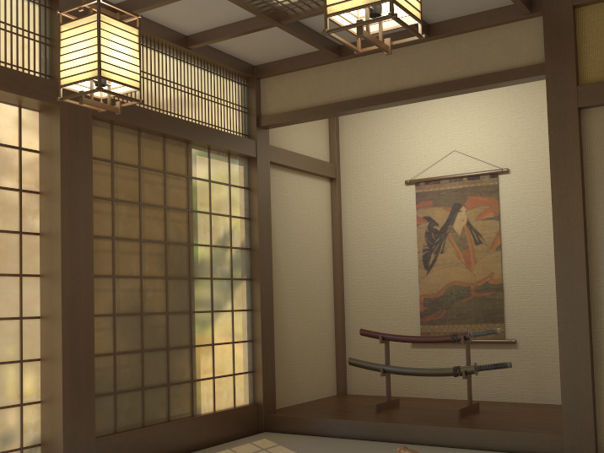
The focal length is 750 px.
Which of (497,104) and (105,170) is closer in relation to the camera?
(105,170)

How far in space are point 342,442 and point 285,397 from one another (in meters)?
1.10

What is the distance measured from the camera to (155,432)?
494cm

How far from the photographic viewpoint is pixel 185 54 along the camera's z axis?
5618mm

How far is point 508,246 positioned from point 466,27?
2.05m

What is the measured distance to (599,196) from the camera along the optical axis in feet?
15.9

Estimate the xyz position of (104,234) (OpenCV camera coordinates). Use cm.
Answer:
(-127, 5, 477)

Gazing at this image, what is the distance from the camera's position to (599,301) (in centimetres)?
479

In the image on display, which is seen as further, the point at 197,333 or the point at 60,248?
the point at 197,333

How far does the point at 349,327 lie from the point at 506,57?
3065 mm

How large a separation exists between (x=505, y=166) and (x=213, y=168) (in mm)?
2561

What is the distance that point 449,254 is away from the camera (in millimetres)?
6727

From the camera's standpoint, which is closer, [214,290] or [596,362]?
[596,362]

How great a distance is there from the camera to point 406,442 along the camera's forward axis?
532 centimetres

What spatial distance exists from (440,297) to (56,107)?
379 centimetres

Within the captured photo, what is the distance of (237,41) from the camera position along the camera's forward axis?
568cm

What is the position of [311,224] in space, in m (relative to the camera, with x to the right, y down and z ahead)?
(0.09, -0.01, 6.99)

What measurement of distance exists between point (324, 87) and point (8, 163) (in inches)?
102

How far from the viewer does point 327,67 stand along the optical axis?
5.96 m

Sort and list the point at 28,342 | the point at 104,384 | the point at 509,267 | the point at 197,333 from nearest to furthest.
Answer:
the point at 28,342
the point at 104,384
the point at 197,333
the point at 509,267

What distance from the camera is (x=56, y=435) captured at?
167 inches

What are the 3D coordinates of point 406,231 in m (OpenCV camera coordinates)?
(0.97, 0.05, 6.98)

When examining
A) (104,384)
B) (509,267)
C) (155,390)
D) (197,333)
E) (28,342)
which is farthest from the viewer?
(509,267)
